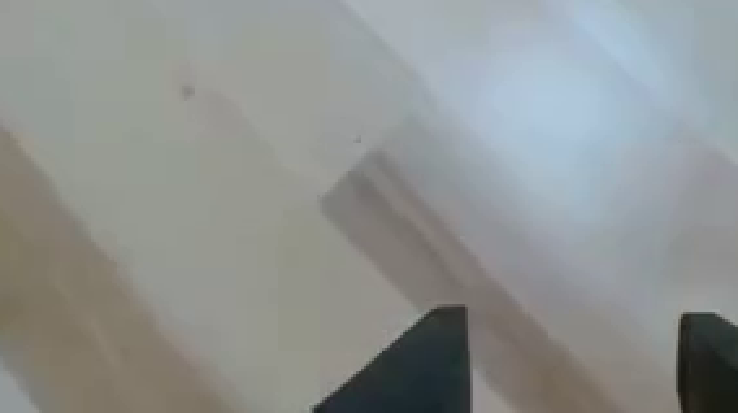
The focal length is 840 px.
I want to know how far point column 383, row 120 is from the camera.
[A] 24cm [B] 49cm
[A]
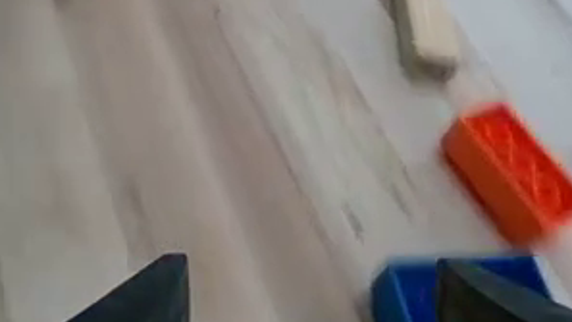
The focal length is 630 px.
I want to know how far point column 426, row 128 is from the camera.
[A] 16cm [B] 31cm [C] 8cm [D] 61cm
[B]
